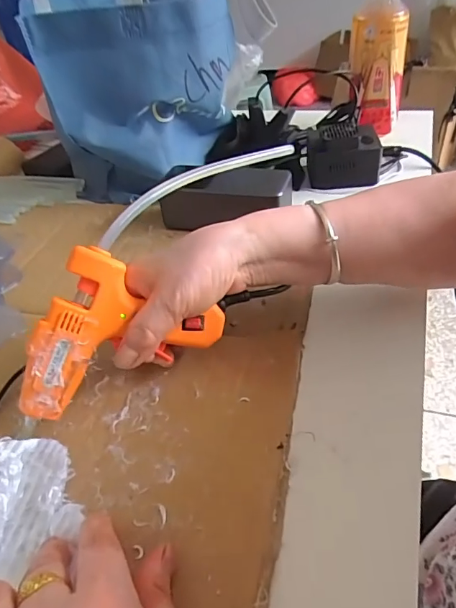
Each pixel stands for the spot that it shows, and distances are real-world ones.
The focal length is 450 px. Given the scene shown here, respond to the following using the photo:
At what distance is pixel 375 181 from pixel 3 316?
0.416 metres

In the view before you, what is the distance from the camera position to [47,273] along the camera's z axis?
44.2cm

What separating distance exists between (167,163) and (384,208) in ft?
0.958

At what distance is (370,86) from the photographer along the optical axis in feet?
1.889

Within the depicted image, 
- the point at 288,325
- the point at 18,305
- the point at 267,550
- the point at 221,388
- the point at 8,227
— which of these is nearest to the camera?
the point at 267,550

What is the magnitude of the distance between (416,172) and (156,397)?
42.5cm

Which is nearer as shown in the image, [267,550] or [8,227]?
[267,550]

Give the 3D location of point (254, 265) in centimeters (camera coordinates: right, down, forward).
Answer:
(1.8, -2.7, 30.9)

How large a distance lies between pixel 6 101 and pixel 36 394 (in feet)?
2.490

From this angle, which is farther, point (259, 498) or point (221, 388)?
point (221, 388)

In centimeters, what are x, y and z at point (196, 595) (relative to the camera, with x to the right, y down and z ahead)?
(-1.5, 14.2, 21.8)

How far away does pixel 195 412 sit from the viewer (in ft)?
0.983

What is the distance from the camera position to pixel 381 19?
523mm

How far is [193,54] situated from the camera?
17.65 inches

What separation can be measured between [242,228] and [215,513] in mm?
173

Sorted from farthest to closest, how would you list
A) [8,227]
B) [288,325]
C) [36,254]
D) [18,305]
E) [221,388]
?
[8,227]
[36,254]
[18,305]
[288,325]
[221,388]

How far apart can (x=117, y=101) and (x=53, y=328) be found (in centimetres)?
29.6

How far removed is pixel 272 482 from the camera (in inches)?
10.31

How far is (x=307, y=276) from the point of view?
32.7cm

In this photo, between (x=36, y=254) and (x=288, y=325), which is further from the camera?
(x=36, y=254)

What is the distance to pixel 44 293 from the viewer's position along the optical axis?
1.369ft

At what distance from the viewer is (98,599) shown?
0.552 ft

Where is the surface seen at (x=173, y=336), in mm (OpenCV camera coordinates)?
(-37, 22, 304)
